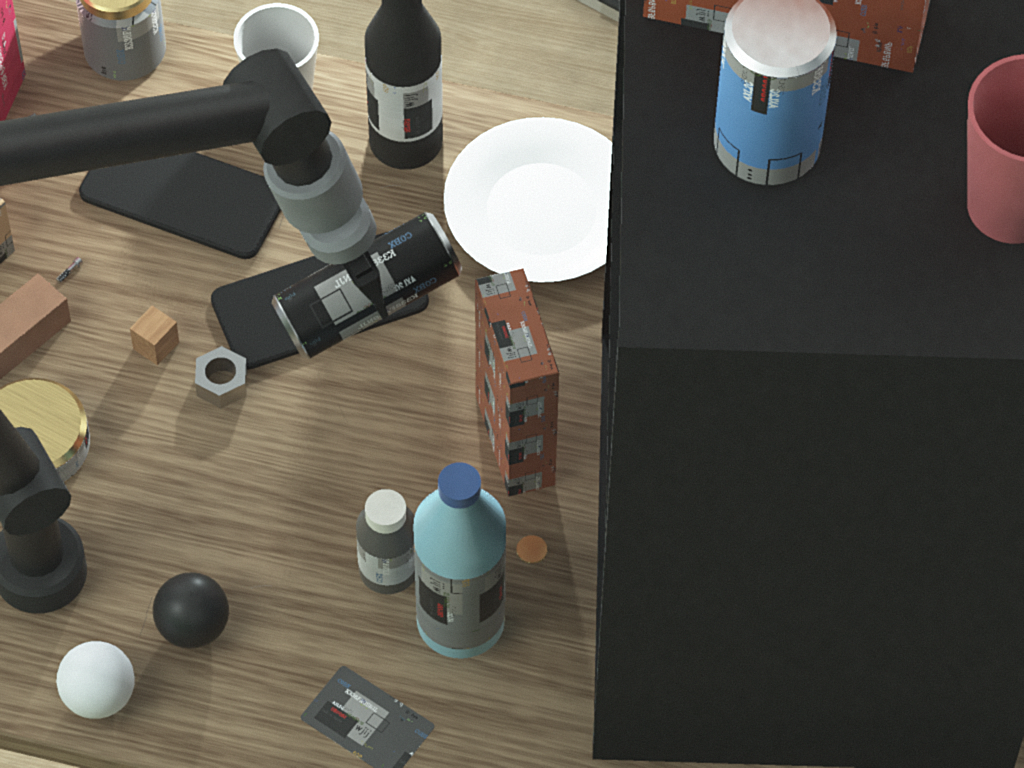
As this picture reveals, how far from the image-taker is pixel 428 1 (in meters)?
4.026

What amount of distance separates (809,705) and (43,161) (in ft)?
2.256

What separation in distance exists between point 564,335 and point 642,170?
632 mm

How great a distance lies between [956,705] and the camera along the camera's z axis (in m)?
2.594

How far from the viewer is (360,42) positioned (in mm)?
3997

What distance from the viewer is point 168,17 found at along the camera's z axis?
13.164ft

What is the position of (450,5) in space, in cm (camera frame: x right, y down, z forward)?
(-6.8, -41.5, 402.3)

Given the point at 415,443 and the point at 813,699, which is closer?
the point at 813,699

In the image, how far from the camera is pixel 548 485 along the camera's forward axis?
2.804m

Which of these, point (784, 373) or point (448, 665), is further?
point (448, 665)

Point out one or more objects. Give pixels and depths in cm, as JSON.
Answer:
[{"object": "ball", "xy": [190, 610], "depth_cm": 269.1}, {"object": "nut", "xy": [217, 364], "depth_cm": 284.8}]

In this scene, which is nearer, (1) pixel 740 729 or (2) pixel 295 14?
(1) pixel 740 729

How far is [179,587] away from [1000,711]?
60.5 cm

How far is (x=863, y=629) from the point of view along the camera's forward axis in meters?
2.497

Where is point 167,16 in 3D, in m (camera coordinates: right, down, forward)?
(-0.377, -0.402, 4.013)

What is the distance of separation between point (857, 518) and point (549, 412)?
0.403 metres

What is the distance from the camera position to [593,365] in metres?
2.862

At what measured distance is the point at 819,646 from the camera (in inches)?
99.24
